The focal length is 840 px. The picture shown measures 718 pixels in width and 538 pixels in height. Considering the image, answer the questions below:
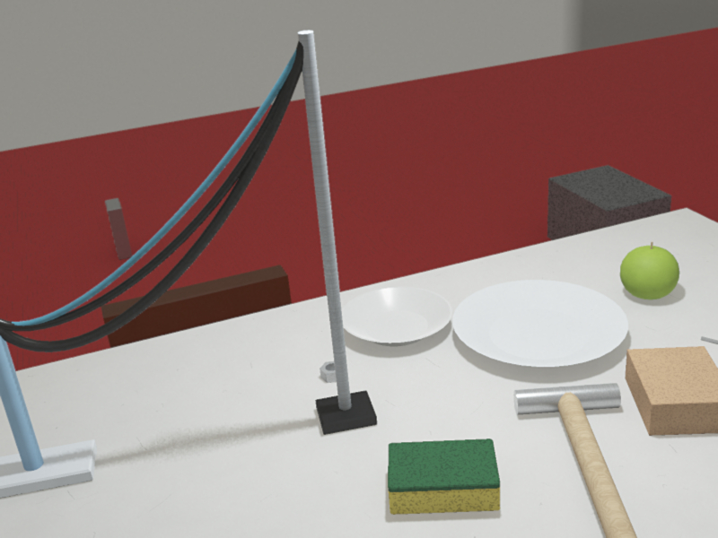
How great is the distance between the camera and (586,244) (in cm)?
127.4

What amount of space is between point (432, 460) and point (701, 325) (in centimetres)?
44.4

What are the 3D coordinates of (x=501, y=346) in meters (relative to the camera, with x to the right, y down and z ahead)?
(0.175, 0.095, 1.029)

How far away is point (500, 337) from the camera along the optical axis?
1.05m

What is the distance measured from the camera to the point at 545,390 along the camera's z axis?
0.90 m

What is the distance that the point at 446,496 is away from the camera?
775mm

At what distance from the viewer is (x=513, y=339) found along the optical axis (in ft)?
3.42

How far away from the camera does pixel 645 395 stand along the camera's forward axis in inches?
34.08

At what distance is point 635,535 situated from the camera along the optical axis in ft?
2.35

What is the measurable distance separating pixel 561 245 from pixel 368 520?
0.64m

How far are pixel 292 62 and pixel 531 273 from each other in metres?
0.58

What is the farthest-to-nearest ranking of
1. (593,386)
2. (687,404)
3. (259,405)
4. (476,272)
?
1. (476,272)
2. (259,405)
3. (593,386)
4. (687,404)

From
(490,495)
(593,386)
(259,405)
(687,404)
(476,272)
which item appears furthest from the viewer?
(476,272)

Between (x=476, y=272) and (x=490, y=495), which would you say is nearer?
(x=490, y=495)

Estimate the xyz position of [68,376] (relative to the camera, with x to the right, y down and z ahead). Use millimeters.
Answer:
(-366, 135, 1055)

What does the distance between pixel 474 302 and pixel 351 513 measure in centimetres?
39.3

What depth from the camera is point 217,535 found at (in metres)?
0.78

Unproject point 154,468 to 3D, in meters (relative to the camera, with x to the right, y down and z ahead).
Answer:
(-0.214, 0.210, 0.878)

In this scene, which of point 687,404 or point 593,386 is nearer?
point 687,404

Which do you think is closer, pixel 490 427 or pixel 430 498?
pixel 430 498

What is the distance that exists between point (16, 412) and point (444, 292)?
582mm

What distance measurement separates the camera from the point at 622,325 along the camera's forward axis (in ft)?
3.33

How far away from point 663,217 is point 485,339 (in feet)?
1.57
